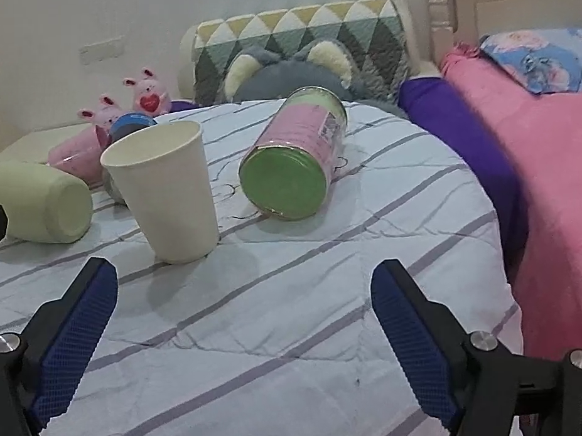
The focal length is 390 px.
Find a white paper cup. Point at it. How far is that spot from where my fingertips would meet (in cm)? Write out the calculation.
Where the fingertips would meet: at (245, 270), depth ≈ 12.9 cm
White paper cup: at (156, 165), depth ≈ 23.2 cm
Forward = object depth − fingertip depth = 23.2 − 12.9 = 10.3 cm
Right of the fingertips ≈ -5.3 cm
Down from the fingertips ≈ -3.5 cm
Straight-line distance = √(forward² + right² + down²) = √(10.3² + (-5.3)² + (-3.5)²) = 12.1 cm
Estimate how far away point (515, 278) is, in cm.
52.5
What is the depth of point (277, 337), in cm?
19.0
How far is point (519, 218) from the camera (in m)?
0.517
